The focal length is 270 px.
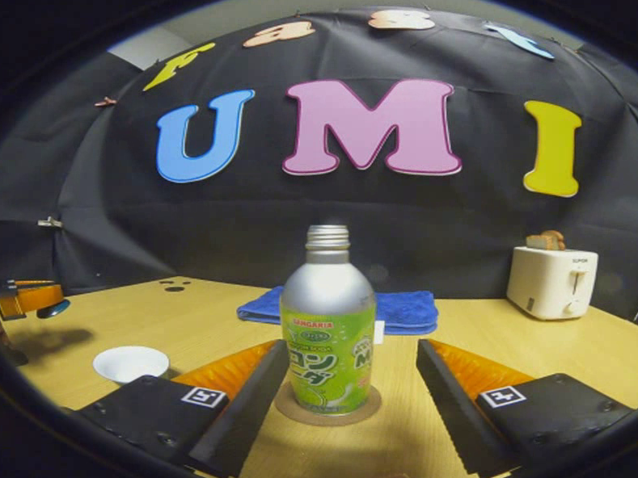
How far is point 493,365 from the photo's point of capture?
0.290 feet

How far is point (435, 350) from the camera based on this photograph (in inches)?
4.74

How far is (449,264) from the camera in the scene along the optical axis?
1.578 feet

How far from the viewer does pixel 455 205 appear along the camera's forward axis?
449 millimetres

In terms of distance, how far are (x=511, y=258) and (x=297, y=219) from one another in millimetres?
478

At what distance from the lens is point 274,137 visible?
1.672 ft

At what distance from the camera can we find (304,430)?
0.491ft

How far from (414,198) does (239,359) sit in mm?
449

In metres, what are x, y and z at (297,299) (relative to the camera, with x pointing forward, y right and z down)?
(0.151, -0.013, 0.041)

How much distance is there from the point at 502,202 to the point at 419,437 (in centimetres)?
48.7

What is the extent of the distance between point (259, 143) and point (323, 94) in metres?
0.180

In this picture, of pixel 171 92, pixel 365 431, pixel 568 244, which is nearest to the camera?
pixel 365 431

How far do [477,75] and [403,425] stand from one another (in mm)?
672

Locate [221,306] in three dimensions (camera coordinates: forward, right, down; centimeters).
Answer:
(47.1, -19.7, 14.8)

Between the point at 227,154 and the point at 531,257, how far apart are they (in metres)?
0.676

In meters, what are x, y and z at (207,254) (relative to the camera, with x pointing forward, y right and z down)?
(0.634, -0.297, 0.044)

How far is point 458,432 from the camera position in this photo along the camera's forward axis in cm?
5.9

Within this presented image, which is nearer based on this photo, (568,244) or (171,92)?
(568,244)

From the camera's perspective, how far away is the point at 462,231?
457 mm

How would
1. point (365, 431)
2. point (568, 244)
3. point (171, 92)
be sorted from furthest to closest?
point (171, 92)
point (568, 244)
point (365, 431)

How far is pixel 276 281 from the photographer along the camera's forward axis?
0.603 metres
